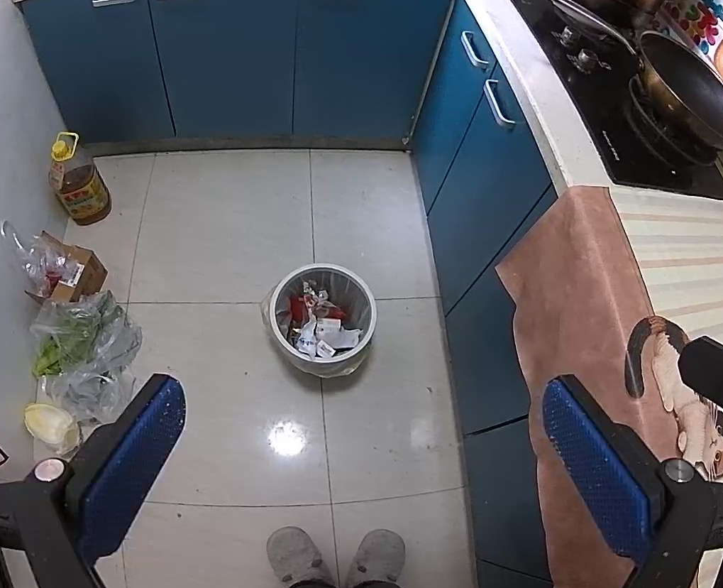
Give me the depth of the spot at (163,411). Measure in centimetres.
10.3
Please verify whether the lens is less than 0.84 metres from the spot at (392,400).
no
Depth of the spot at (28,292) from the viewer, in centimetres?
97.6
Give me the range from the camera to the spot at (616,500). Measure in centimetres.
7.3
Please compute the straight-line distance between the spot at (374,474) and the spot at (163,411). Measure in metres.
1.107
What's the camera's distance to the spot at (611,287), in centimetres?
52.5
